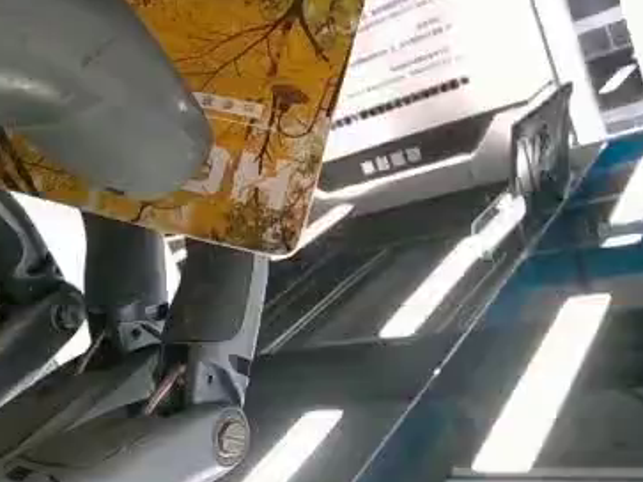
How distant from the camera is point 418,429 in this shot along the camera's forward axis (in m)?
2.992

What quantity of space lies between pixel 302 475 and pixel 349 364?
0.880 m

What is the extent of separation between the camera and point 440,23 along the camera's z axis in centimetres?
619.4

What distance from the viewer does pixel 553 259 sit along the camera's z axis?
4046mm

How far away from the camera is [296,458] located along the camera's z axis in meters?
3.070

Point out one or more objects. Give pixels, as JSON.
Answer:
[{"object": "card", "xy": [216, 18]}]

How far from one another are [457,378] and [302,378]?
0.832 metres

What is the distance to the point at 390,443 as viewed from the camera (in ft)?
9.139

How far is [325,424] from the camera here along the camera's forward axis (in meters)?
3.284

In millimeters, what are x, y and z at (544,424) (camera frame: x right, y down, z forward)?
(757, 638, 2814)

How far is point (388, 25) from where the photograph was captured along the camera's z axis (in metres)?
6.372

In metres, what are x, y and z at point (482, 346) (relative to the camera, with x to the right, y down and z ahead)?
(0.701, 0.474, 3.599)

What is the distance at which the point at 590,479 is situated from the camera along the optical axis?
237.2cm

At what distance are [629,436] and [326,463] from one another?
1.116m
